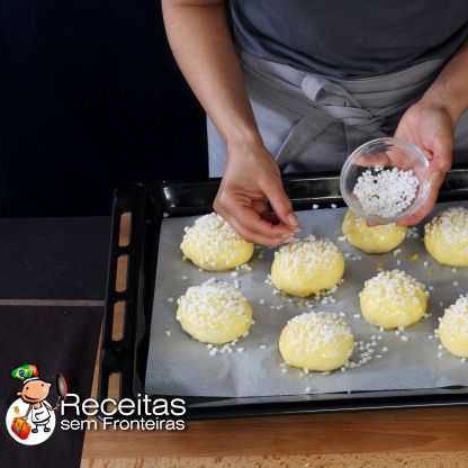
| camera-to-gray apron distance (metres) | 1.36 |
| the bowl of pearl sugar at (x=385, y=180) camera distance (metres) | 1.33 |
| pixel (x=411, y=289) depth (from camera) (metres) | 1.29 |
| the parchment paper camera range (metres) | 1.26 |
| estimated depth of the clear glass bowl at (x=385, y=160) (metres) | 1.34 |
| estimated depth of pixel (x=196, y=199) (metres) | 1.40 |
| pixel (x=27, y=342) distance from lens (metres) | 1.38 |
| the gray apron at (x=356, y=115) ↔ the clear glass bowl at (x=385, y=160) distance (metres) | 0.06 |
